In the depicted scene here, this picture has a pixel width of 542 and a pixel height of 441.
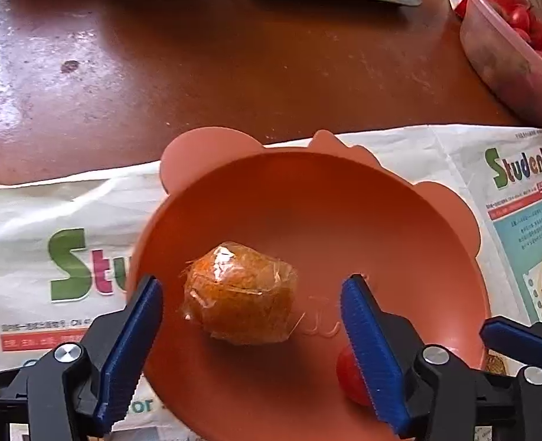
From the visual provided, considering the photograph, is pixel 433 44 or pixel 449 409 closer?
pixel 449 409

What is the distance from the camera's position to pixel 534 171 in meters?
0.246

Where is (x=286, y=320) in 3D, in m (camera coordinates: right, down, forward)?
(0.005, 0.035, 0.125)

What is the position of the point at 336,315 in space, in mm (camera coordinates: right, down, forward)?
(30, 42, 158)

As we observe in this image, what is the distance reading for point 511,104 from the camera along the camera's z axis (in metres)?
0.280

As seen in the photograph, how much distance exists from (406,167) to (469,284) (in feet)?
0.274

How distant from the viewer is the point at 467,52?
300mm

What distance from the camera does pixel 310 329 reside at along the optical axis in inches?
5.99

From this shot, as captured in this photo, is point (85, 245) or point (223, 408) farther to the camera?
point (85, 245)

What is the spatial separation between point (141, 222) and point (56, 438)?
113 millimetres

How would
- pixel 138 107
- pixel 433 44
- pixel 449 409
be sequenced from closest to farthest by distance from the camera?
pixel 449 409, pixel 138 107, pixel 433 44

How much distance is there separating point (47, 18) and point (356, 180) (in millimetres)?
252

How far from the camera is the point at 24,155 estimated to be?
15.8 cm

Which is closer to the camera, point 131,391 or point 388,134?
point 131,391

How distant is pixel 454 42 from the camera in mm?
321

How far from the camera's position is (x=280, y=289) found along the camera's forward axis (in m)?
0.122

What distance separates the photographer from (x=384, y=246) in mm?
175

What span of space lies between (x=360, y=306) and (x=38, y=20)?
28.7cm

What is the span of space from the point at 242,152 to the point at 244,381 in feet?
0.314

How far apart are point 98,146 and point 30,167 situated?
0.039 m

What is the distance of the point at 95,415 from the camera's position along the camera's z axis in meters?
0.061

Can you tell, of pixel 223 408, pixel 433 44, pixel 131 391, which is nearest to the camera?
pixel 131 391

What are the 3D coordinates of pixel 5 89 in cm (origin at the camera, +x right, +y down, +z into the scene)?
(-16.6, -8.0, 17.2)
